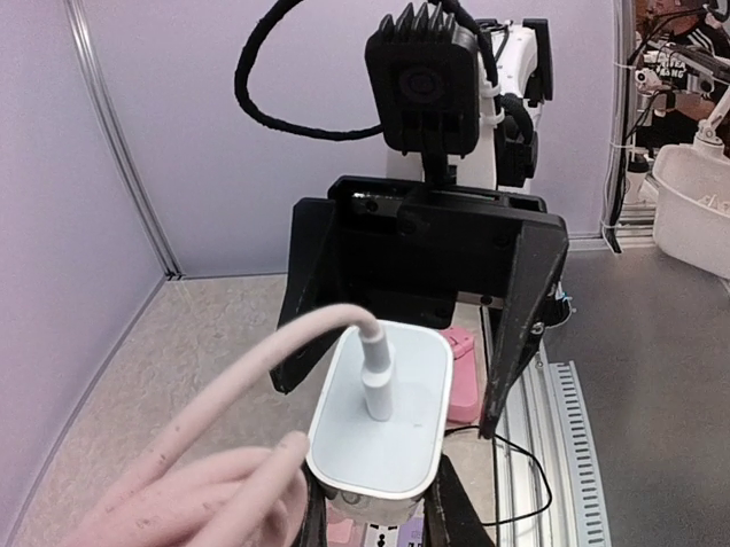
Of the spot at <621, 512> and the spot at <373, 169>, the camera is closer to the spot at <621, 512>.
The range from the camera to the spot at <683, 313> is 55 cm.
Between the spot at <683, 313> and the spot at <313, 225>, the distance is 69 cm.
In this image, the depth of the spot at <424, 422> is roughly 8 cm.
Of the spot at <313, 225> and the spot at <200, 220>, the lower depth value goes to the spot at <313, 225>.
The estimated depth of the spot at <165, 270> from the camera is 95 cm.
